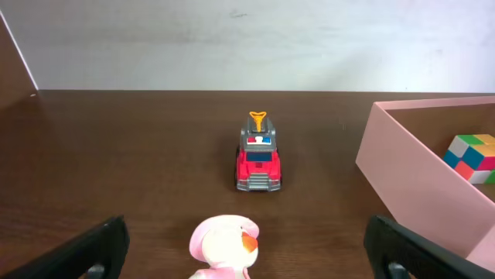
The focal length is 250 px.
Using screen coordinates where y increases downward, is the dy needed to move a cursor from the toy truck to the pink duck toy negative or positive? positive
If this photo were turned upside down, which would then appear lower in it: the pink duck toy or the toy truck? the toy truck
